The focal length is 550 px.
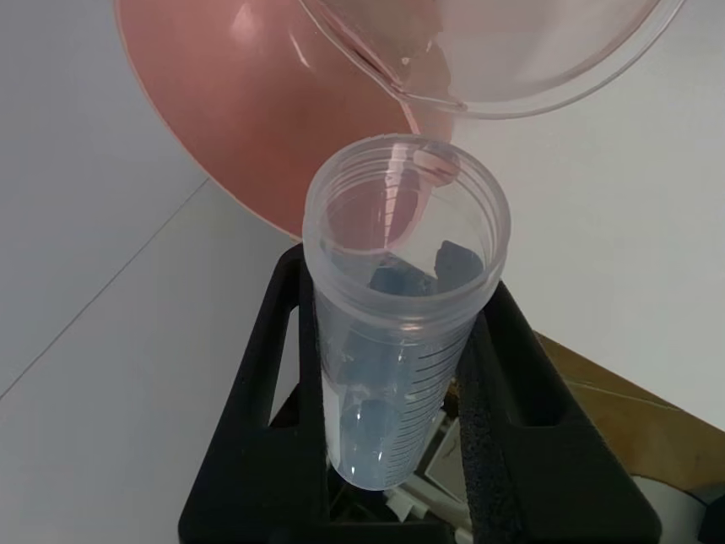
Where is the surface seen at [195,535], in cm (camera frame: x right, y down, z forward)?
(-2.0, 3.2, 6.4)

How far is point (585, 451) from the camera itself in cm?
7.4

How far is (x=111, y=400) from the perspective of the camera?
437 mm

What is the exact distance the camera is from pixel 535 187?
0.900 feet

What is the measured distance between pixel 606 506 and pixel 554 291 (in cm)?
27.7

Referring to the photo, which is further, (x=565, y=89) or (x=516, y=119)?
(x=516, y=119)

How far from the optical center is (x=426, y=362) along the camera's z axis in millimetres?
104

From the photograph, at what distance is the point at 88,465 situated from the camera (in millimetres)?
435

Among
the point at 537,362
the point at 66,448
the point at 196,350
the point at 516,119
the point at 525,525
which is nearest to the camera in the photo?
the point at 525,525

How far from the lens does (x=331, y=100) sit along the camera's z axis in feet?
0.92

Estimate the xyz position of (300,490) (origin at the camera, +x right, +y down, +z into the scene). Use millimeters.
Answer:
(-8, 28, 69)

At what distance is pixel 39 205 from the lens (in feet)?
1.01

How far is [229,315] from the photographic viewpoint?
0.55 meters

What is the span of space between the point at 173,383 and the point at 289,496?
0.47 metres

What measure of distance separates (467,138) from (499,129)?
19 mm

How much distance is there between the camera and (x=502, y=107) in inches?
9.82

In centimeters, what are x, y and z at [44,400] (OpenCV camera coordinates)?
(-22.8, 9.2, 37.6)

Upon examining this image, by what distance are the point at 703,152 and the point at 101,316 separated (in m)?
0.38

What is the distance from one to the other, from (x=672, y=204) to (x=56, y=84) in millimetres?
307

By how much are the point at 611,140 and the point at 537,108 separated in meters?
0.03

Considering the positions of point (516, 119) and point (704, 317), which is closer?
point (516, 119)

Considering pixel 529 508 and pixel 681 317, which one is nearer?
pixel 529 508

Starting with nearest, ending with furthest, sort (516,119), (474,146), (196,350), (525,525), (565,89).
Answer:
(525,525), (565,89), (516,119), (474,146), (196,350)
